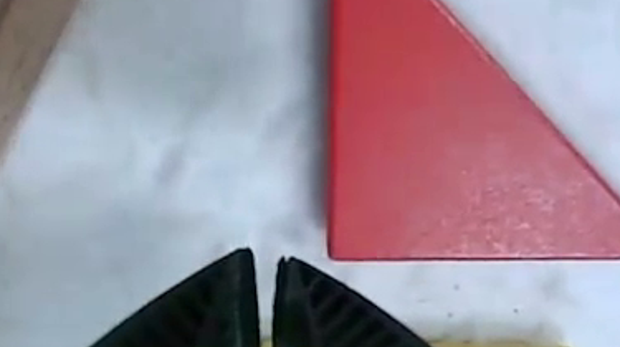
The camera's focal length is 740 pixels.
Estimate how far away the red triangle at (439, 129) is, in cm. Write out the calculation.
True span ≈ 4.4 cm
Edges: (327, 233), (505, 70)
Span in pixels = √((505 - 327)² + (233 - 70)²) = 241 px
Distance = focal length · true span / span in pixels = 740 · 4.4 / 241 = 13.5 cm
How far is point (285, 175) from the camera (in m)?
0.148
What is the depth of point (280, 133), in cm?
14.5
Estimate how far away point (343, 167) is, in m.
0.138
